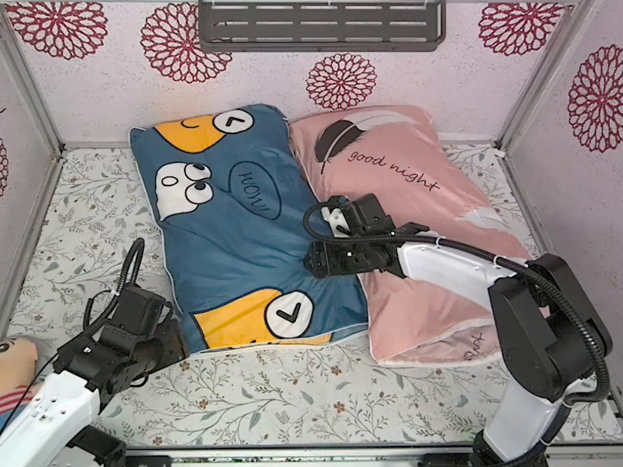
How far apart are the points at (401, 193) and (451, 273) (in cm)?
37.0
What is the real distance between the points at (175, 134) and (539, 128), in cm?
88.6
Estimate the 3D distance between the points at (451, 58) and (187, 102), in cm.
63.6
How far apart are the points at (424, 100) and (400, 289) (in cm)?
54.9
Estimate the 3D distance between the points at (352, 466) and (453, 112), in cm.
86.0
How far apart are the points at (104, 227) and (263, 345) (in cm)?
45.4
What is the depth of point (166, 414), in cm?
82.5
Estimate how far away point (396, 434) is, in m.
0.81
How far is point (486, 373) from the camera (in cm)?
87.2
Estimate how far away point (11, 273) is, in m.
1.06
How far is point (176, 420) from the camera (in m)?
0.82
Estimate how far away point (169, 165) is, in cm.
108.2
